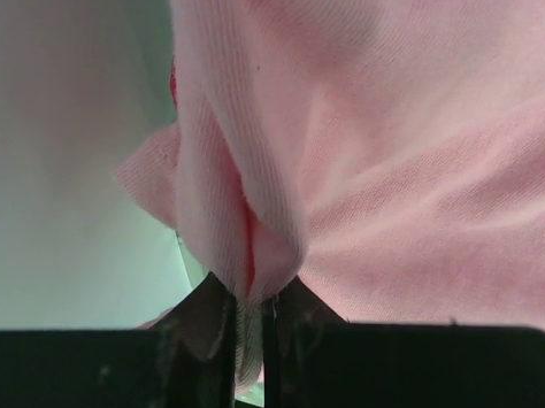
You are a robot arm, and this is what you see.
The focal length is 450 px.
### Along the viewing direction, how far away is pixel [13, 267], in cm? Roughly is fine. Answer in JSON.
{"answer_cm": 17}

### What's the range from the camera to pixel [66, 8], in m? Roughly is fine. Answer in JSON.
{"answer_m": 0.15}

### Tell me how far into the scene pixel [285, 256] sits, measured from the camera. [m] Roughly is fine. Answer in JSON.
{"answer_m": 0.10}

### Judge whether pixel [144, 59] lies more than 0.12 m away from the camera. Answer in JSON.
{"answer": true}

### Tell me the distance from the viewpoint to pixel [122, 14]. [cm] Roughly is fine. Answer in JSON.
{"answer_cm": 18}

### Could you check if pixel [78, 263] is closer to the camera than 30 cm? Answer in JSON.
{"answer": true}

